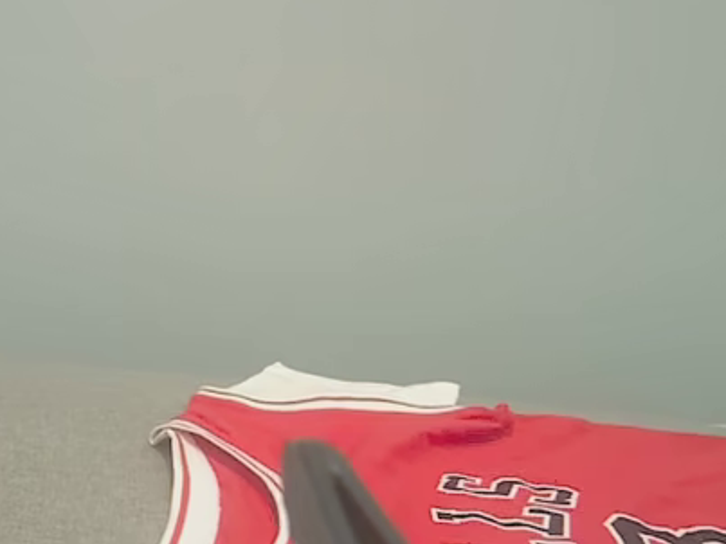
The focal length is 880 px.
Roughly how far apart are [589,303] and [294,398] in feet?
1.61

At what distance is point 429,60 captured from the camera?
0.85 meters

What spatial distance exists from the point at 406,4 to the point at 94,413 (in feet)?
1.66

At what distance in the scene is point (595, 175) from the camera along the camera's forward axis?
2.973ft

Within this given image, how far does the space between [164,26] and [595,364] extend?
20.98 inches

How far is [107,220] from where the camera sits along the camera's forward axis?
0.83m

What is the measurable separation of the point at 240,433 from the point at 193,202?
16.51 inches

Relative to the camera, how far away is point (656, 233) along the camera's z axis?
93.4cm

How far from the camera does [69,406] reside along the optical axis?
1.535ft

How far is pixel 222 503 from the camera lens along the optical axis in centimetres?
39.2

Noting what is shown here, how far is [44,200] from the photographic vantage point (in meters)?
0.81

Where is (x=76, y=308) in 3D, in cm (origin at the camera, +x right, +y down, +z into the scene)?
(-27.7, 3.3, 84.8)

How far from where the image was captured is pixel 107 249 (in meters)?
0.84

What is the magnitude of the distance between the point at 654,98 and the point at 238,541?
0.66 m

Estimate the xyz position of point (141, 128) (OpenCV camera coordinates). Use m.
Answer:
(-0.199, -0.132, 0.813)

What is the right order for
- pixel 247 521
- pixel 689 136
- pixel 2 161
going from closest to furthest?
1. pixel 247 521
2. pixel 2 161
3. pixel 689 136

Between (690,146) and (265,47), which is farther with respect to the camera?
(690,146)

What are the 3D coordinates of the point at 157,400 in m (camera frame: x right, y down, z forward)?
(-0.115, 0.073, 0.498)

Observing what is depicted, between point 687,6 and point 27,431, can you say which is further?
point 687,6

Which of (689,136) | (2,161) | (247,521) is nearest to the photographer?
(247,521)

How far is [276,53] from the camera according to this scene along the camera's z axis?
820 millimetres

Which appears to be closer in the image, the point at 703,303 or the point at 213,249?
the point at 213,249

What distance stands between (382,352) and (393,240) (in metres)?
0.11
